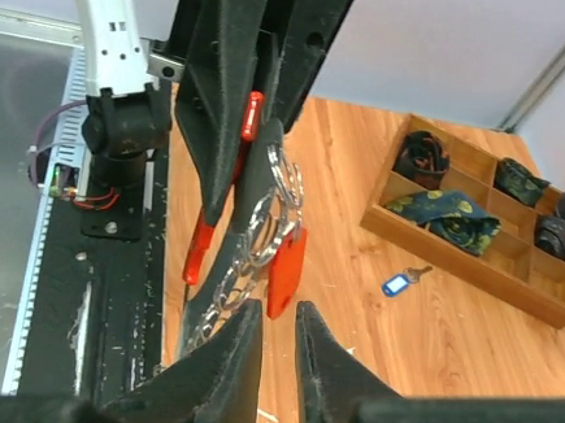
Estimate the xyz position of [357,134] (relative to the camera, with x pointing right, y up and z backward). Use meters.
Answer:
(0.131, 0.133, -0.885)

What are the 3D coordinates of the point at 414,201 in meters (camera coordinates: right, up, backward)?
(0.200, 0.014, -0.757)

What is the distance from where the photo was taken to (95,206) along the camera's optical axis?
63.1 centimetres

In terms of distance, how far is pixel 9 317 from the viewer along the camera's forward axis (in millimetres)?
523

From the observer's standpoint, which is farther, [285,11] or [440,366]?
[440,366]

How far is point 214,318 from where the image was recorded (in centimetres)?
18.8

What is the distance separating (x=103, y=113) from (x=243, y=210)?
1.317 ft

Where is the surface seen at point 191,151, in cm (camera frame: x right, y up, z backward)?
(-4.1, 2.7, -23.5)

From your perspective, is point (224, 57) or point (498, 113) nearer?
point (224, 57)

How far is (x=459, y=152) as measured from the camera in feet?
2.903

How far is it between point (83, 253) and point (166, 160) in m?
0.192

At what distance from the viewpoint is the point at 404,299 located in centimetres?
69.0

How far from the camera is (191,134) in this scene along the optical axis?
0.238 m

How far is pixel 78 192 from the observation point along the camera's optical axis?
64.2 centimetres

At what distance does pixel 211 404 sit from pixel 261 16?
16.4 centimetres

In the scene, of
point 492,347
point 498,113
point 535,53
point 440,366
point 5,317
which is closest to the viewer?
point 5,317

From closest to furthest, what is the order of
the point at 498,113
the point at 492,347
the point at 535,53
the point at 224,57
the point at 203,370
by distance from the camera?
the point at 203,370, the point at 224,57, the point at 492,347, the point at 535,53, the point at 498,113

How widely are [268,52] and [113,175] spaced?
1.538ft

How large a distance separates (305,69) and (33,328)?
44.7 centimetres

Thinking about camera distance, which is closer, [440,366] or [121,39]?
[121,39]

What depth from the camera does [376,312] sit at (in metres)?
0.663

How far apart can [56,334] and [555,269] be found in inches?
27.90

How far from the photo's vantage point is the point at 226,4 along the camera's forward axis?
0.196 m
